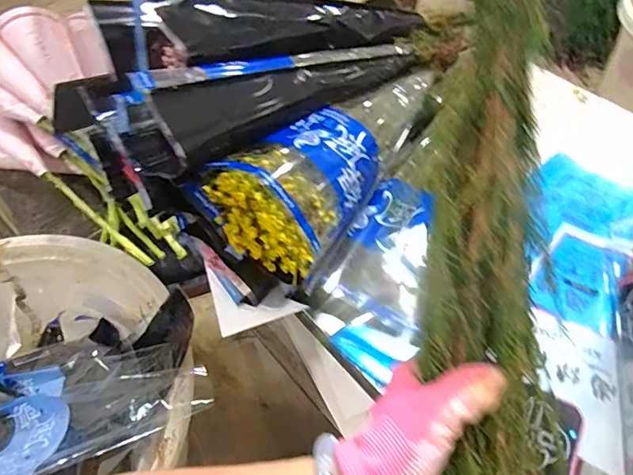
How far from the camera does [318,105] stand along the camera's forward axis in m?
0.73

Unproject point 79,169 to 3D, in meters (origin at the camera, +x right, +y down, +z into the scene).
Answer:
(-0.793, -0.228, 1.599)

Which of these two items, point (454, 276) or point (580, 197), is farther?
point (580, 197)

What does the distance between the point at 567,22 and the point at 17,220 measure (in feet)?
7.56

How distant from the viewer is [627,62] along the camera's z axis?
1663 mm

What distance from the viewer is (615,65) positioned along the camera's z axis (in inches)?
67.38

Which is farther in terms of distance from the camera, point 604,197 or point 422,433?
point 604,197

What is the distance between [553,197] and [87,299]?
1025 millimetres

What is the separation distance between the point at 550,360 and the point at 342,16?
0.64 m

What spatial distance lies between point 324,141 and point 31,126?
4.080ft

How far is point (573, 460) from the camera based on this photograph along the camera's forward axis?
58.3 centimetres

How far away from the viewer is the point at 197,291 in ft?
4.97

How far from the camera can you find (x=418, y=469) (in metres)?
0.25

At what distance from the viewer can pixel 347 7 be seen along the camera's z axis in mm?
845

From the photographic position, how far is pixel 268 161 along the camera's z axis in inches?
24.52

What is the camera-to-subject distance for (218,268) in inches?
30.12

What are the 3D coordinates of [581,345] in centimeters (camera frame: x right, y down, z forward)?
(37.8, 15.4, 67.5)

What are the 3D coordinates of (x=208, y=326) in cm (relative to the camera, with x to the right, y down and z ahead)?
(-33.7, 27.7, 148.6)

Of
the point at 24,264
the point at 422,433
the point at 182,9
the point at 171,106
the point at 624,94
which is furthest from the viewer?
the point at 624,94

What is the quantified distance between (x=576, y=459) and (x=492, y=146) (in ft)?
1.67

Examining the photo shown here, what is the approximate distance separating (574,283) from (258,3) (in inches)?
25.47

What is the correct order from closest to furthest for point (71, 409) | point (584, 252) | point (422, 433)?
point (422, 433) → point (584, 252) → point (71, 409)

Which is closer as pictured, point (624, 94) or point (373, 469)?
point (373, 469)
